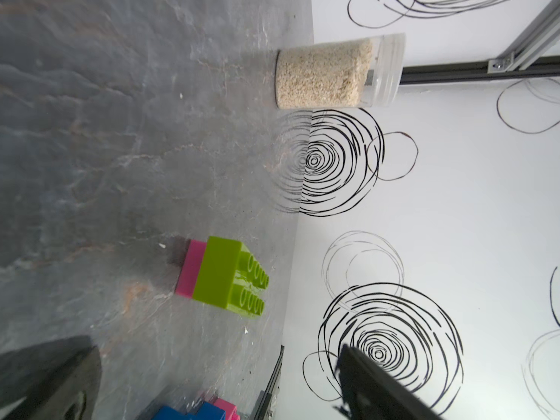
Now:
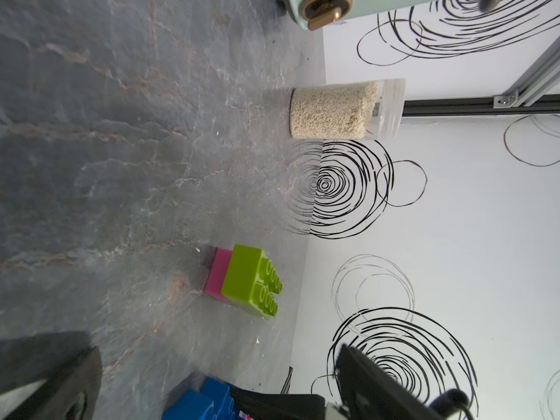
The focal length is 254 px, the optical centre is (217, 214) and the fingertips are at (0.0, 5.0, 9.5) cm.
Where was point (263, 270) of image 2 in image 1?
[244, 266]
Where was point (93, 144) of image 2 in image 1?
out of view
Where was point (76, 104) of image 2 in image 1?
out of view
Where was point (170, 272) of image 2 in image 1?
[122, 279]
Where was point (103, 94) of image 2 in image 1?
out of view
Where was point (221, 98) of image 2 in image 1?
[184, 48]
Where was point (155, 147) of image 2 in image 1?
[76, 109]
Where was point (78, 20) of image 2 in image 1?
out of view
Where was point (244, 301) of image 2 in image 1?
[221, 307]
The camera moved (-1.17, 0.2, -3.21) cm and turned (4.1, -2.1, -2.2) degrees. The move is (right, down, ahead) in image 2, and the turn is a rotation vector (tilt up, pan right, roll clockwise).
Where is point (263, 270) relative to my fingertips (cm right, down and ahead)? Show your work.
Match in image 1: (244, 266)
Lens distortion: small
Corrected for the turn = (244, 266) rotated by (-4.1, 2.1, 2.2) degrees = (252, 287)
Shift in y = 287 − 270 = 17 px
Pixels from centre = 287 − 214 = 73 px
Depth = (focal length × move down − pixels from centre × move ahead) ÷ shift = (254 × 0.2 − 73 × (-3.21)) ÷ 17 = (50.8 − (-234.33)) ÷ 17 = 285.13 ÷ 17 = 16.8 cm
Right of the camera ≈ 3.1 cm
Down from the camera ≈ 3.4 cm
Offset = (right, down, depth) − fingertips = (3.1, 3.4, 16.8) − (0.0, 5.0, 9.5) = (3.1, -1.6, 7.3) cm
Between the fingers? no
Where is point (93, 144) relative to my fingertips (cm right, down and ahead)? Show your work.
Match in image 1: out of view, so can't triangulate
Depth ≈ 8.8 cm
Right of the camera = (x − centre x) × depth ÷ focal length = (93 − 217) × 8.8 ÷ 254 = -4.3 cm
Down from the camera = (y − centre y) × depth ÷ focal length = (144 − 214) × 8.8 ÷ 254 = -2.4 cm
Offset = (right, down, depth) − fingertips = (-4.3, -2.4, 8.8) − (0.0, 5.0, 9.5) = (-4.3, -7.4, -0.7) cm
Between the fingers? no
